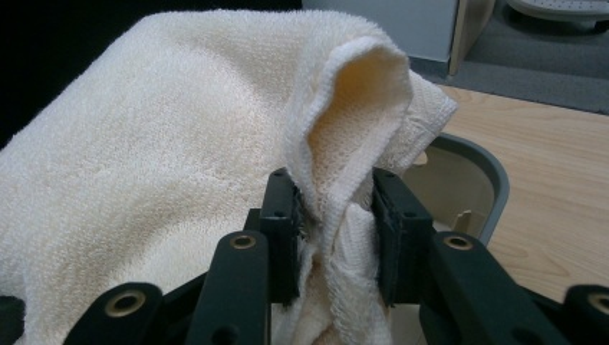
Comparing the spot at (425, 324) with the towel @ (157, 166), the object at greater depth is the towel @ (157, 166).
